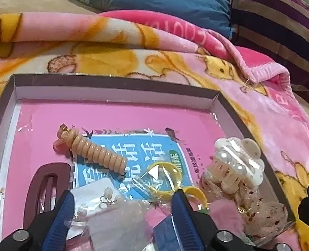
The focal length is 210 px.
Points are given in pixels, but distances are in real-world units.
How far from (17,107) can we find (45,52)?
155 mm

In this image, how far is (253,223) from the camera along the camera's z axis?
0.171 m

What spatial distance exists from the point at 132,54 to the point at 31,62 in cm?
18.9

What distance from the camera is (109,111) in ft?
0.879

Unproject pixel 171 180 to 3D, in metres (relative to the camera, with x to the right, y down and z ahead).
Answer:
(0.018, 0.055, 0.209)

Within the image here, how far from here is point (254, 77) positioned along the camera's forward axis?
1.642ft

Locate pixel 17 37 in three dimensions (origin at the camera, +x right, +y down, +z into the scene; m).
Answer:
(-0.222, -0.157, 0.281)

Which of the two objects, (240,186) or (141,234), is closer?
(141,234)

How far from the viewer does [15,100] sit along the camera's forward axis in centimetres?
22.0

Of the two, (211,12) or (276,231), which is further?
(211,12)

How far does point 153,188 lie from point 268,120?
314 millimetres

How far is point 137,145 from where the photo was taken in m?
0.235

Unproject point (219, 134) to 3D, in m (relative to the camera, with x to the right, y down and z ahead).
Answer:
(0.098, 0.012, 0.309)

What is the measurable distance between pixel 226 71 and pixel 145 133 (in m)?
0.331

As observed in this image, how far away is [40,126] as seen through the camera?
214mm

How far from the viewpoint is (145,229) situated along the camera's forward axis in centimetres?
16.3

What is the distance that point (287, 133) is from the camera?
1.255ft

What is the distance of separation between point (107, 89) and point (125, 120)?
0.049 m

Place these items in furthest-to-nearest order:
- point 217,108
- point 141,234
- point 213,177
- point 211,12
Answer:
point 211,12, point 217,108, point 213,177, point 141,234

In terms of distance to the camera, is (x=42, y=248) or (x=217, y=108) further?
(x=217, y=108)

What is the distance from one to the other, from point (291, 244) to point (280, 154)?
0.543ft

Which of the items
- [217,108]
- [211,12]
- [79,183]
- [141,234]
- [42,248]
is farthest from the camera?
[211,12]

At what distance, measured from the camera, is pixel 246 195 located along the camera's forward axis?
206mm
